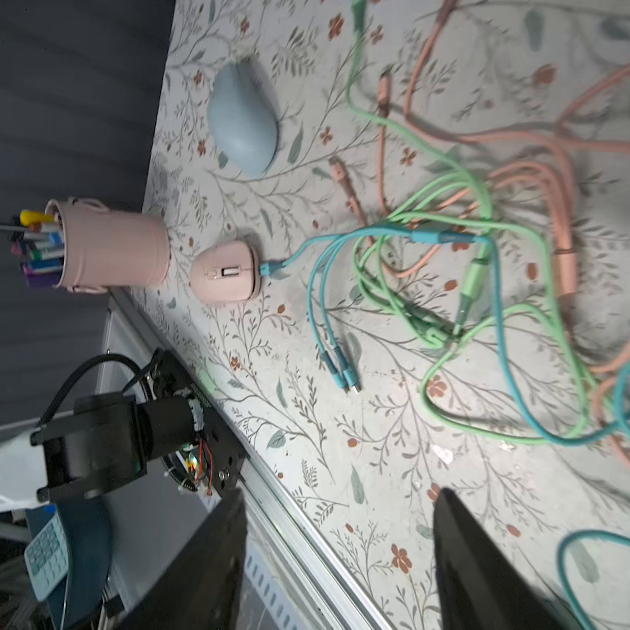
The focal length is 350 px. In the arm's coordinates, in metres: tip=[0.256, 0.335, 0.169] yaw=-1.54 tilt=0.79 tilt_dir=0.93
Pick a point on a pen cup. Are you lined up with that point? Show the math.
Pen cup: at (112, 248)
Where the gripper would land if lowered straight down: (502, 396)
Offset right in the image: about -0.422 m
Offset up in the image: about 0.115 m
Image right, in the arm's axes = (cos(yaw), sin(yaw)) = (cos(-1.54), sin(-1.54)) = (0.031, -1.000)
Image up, in the arm's axes = (-sin(yaw), cos(yaw)) = (1.000, 0.031)
Move = offset right * image right + offset up * image up = -0.422 * (0.031, -1.000) + 0.115 * (1.000, 0.031) = (0.102, 0.426) m
Target = tip + move = (0.256, 0.335) + (0.102, 0.426) = (0.358, 0.761) m
Distance to move = sqrt(0.102^2 + 0.426^2) = 0.438 m
Lined up (within 0.02 m)? 0.438 >= 0.02, so no
